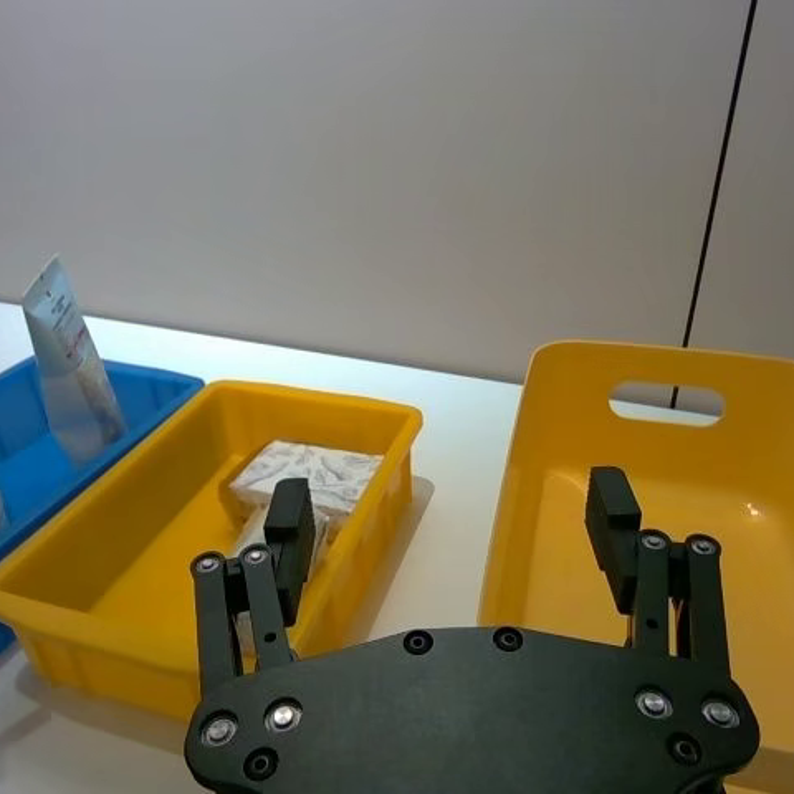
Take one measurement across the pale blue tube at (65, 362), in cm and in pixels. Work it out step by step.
Physical size ~ 4.0 cm
Endpoints: (38, 372), (96, 351)
Apparent size = sqrt((96 - 38)**2 + (372 - 351)**2) = 62 px
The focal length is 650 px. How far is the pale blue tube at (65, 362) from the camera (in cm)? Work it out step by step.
Depth = focal length * physical size / apparent size = 650 * 4.0 / 62 = 41.9 cm
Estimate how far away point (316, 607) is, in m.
0.316
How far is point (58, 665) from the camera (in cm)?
34.3
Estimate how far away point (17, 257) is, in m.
0.762
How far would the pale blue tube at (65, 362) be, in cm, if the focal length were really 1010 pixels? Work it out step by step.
Depth = focal length * physical size / apparent size = 1010 * 4.0 / 62 = 65.2 cm
